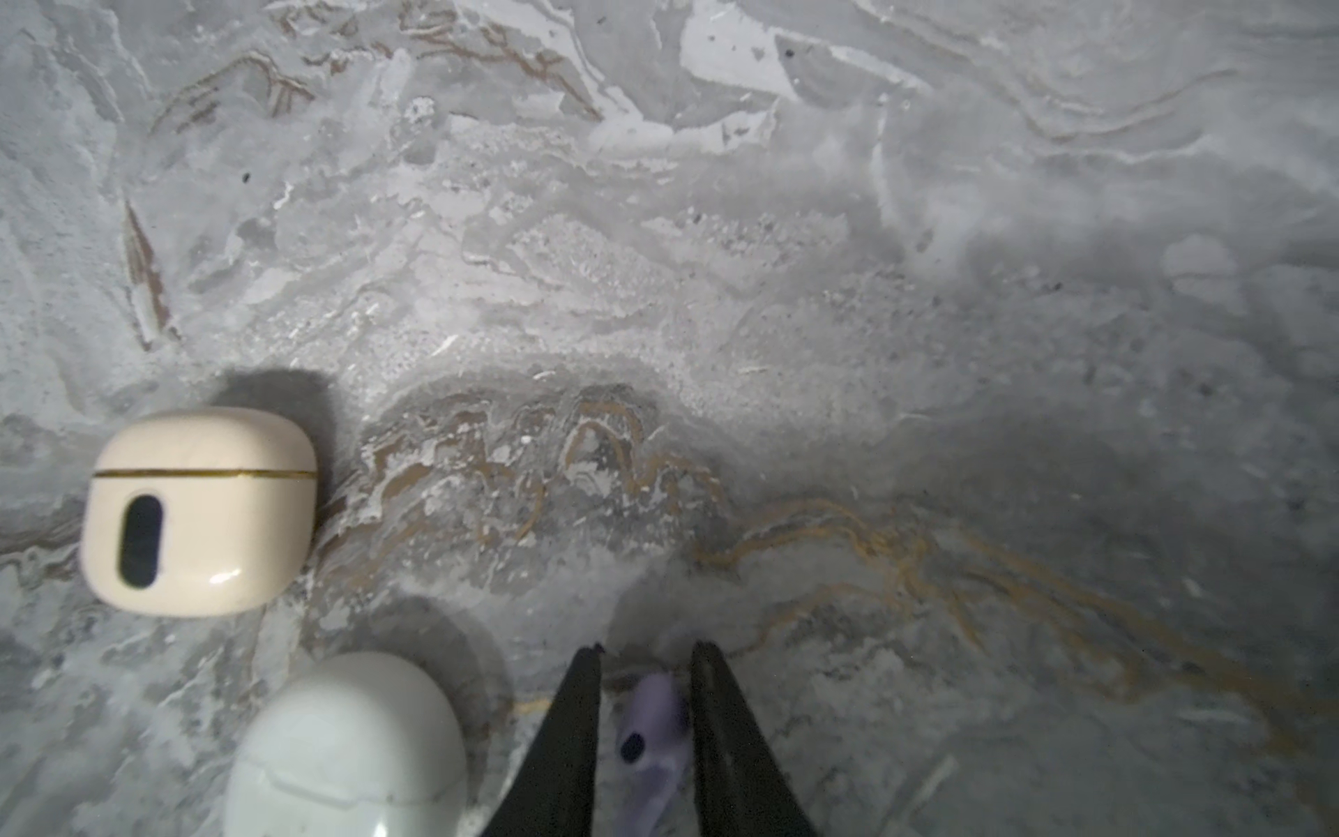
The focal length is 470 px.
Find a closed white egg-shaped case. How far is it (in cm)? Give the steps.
Pixel: (347, 747)
Opposite edges: (241, 744), (463, 744)
Span in pixels = 463 − 241 = 222 px
Actual span ≈ 4.4 cm
Depth = focal length × actual span / span in pixels = 470 × 4.4 / 222 = 9.3 cm
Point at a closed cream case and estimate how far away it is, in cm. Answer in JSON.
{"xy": [199, 508], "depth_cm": 10.1}
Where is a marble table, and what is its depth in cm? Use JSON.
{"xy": [869, 290], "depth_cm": 10.3}
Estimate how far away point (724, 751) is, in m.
0.07
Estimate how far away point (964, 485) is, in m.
0.09
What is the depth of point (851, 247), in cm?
10.5
